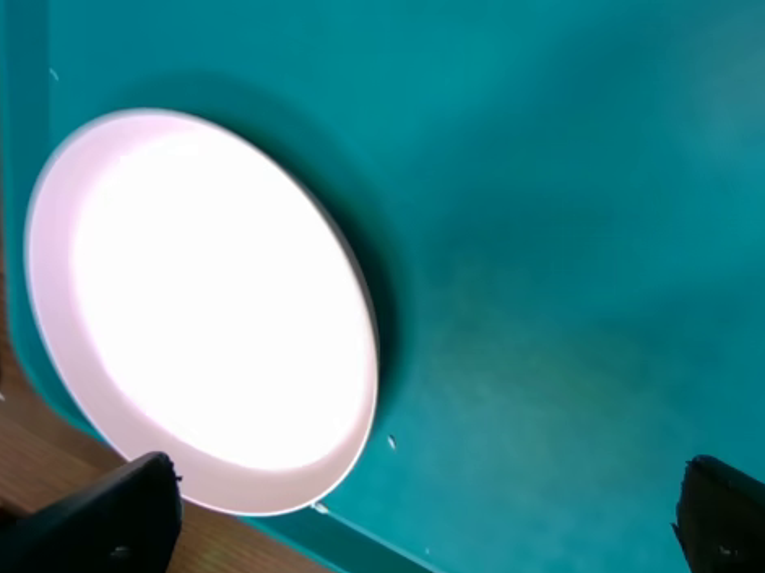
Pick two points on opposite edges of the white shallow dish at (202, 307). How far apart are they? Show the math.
Actual span ≈ 18.6 cm
Opposite edges: (66, 141), (338, 481)
Span in pixels = √((338 − 66)² + (481 − 141)²) = 435 px
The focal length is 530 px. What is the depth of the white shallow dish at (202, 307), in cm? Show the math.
Depth = focal length × actual span / span in pixels = 530 × 18.6 / 435 = 22.7 cm
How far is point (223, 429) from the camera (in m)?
0.266
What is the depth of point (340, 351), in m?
0.223
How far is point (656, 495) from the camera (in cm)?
20.4
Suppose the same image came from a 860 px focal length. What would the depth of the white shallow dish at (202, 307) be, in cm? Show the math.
Depth = focal length × actual span / span in pixels = 860 × 18.6 / 435 = 36.8 cm
